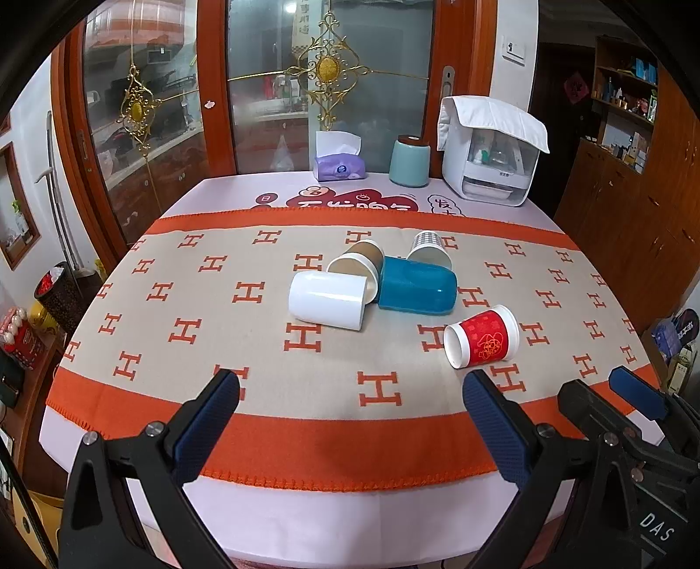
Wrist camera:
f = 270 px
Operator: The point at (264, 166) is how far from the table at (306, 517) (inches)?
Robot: 35 in
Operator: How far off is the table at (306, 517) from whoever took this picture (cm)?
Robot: 18 cm
